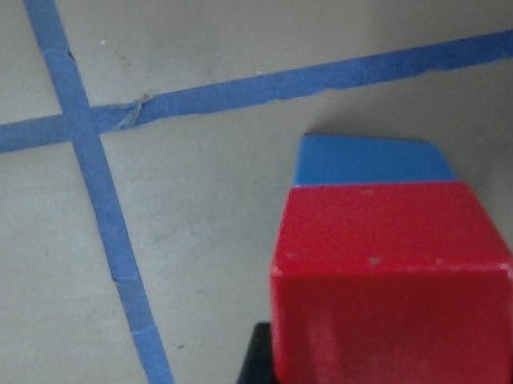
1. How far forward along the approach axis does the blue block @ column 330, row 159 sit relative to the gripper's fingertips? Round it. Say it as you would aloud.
Three centimetres.
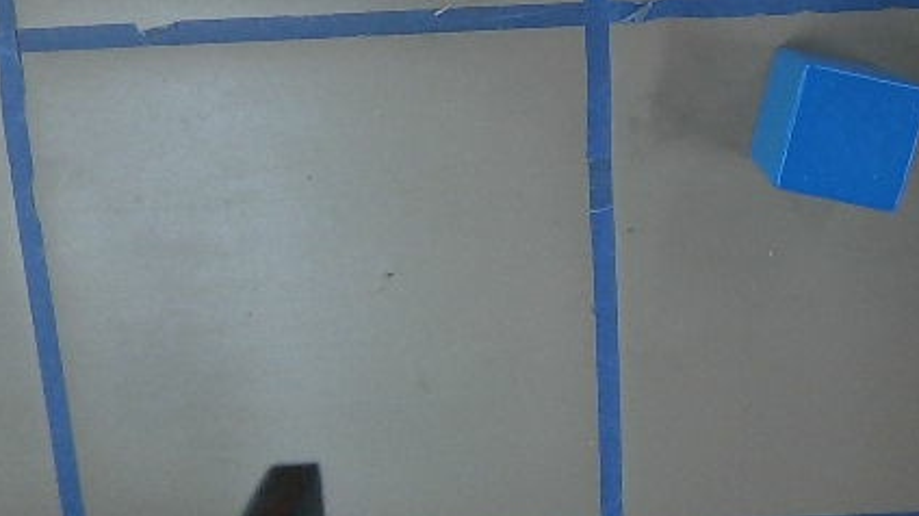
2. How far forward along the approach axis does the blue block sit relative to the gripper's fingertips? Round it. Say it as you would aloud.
Twenty-two centimetres.
